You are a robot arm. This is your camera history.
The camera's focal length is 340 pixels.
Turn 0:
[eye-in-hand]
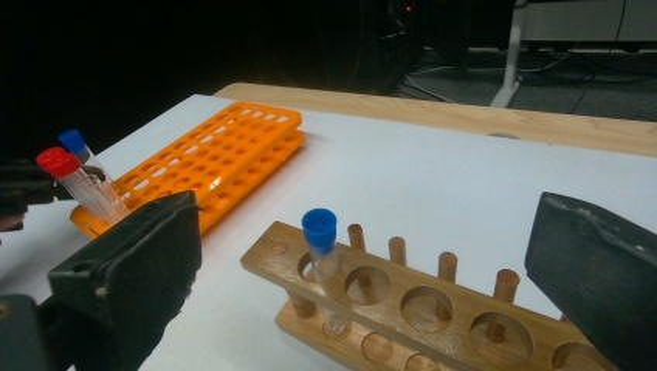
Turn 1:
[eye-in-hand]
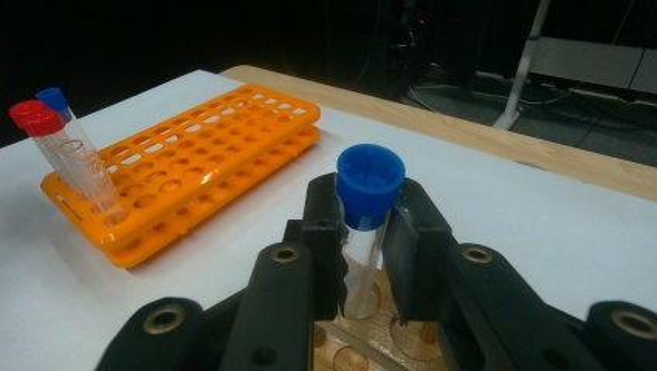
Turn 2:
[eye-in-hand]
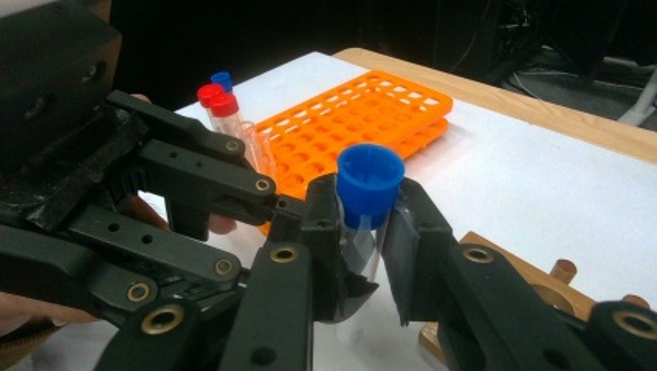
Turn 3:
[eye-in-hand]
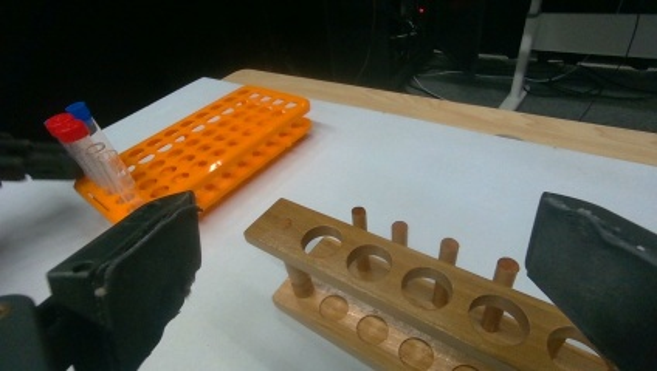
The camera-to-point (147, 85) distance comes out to 121 centimeters.
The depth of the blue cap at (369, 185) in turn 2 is 7 centimeters.
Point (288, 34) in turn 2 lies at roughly 136 centimeters from the camera.
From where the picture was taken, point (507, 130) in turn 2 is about 38 centimeters away.
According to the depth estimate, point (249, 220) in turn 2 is 14 centimeters from the camera.
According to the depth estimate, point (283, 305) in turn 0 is 26 centimeters from the camera.
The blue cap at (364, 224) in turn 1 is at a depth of 8 centimeters.
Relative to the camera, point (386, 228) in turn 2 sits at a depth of 8 centimeters.
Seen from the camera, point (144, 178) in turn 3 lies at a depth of 33 centimeters.
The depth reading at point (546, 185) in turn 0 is 30 centimeters.
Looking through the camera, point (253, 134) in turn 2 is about 25 centimeters away.
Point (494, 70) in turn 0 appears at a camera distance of 182 centimeters.
